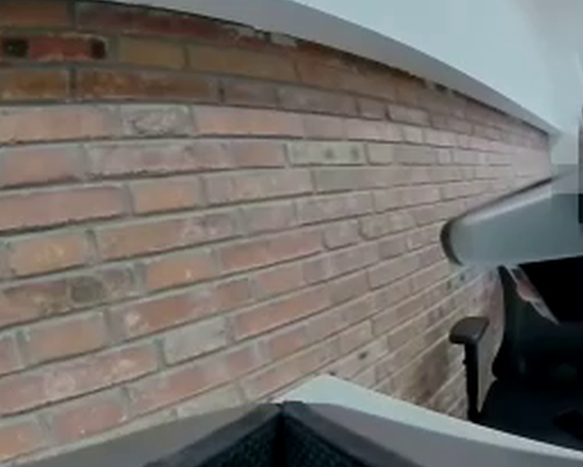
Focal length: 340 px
The estimated depth of the spot at pixel (408,301) from the camera is 86.4 cm.
Along the optical axis, the spot at pixel (575,112) is offset behind the spot at pixel (351,272) by 140.3 cm.
Between the spot at pixel (374,1) and the spot at pixel (92,7), the one that comes first in depth is the spot at pixel (92,7).
For the spot at pixel (222,224) versus the spot at pixel (142,110), the deeper object is the spot at pixel (222,224).
The direct distance between the spot at pixel (351,272) and the spot at pixel (374,1) works out to 57.1 cm.
